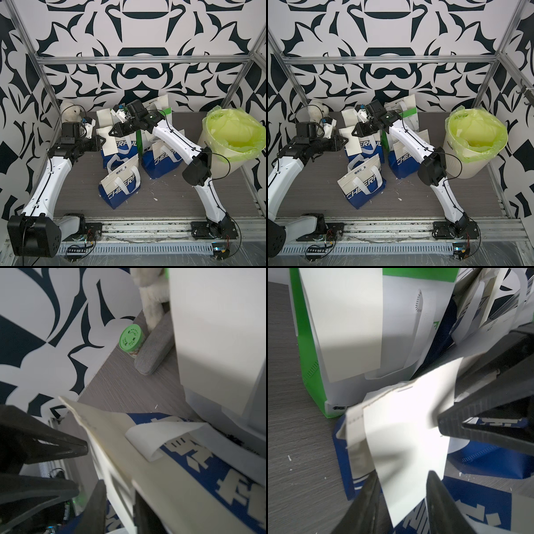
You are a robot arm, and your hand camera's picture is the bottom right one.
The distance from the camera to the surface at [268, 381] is 269 mm.
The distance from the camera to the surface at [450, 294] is 202 mm.
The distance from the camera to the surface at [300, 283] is 106 mm.
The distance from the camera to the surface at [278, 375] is 279 mm.
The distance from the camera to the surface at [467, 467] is 333 mm.
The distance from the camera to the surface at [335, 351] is 143 mm.
